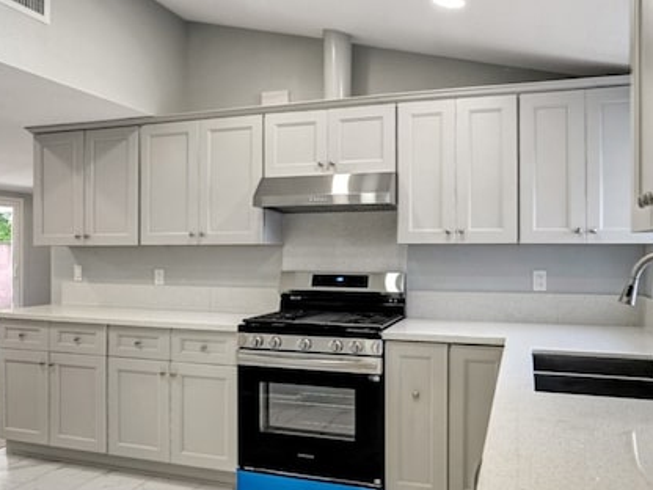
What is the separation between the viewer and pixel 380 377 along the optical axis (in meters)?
2.89

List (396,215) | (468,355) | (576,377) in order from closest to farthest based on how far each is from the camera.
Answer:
1. (576,377)
2. (468,355)
3. (396,215)

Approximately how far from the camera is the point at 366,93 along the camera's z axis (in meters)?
3.61

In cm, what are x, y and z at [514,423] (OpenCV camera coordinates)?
(43, 41, 137)

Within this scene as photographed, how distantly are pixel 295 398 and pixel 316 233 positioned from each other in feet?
3.50

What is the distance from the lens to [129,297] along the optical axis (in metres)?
4.07

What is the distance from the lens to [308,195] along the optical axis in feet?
10.6

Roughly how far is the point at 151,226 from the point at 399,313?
165 centimetres

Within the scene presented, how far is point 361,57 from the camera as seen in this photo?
11.9ft

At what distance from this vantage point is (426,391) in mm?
2863

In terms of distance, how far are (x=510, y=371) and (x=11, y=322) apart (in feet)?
10.3

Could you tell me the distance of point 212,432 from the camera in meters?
3.21

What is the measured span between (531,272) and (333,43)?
5.72 feet

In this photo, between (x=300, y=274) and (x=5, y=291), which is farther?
(x=5, y=291)

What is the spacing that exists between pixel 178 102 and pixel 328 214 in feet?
4.34

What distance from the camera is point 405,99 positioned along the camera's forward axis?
10.6 feet

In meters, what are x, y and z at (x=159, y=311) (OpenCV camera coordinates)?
(-1.10, 0.44, 3.83)

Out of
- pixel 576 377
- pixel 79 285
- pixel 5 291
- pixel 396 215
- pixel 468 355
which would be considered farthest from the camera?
pixel 5 291

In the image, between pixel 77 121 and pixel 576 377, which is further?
pixel 77 121

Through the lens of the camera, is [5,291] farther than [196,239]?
Yes

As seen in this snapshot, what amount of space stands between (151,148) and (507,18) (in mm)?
2231

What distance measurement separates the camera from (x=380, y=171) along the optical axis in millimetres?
3245

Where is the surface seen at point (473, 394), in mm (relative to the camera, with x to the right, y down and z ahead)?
(693, 709, 2800)
